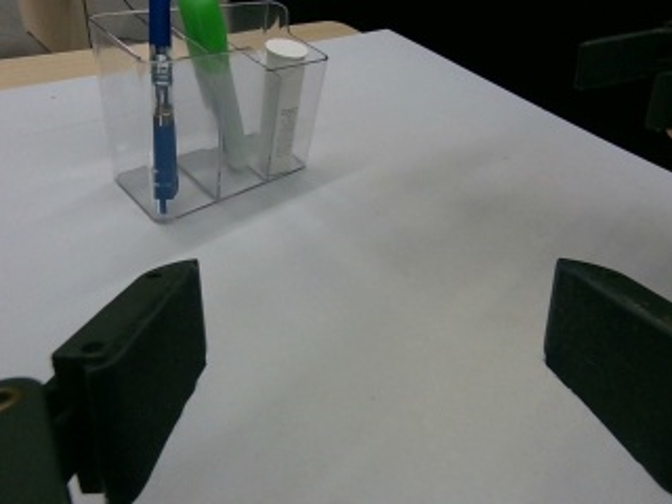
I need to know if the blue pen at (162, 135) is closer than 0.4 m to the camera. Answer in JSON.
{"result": true}

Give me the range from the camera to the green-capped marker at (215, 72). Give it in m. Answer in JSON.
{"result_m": 0.235}

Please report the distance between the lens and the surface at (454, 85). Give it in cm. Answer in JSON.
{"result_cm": 54.1}

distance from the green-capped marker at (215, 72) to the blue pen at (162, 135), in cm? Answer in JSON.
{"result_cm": 4.3}

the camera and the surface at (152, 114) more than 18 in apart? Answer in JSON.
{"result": false}

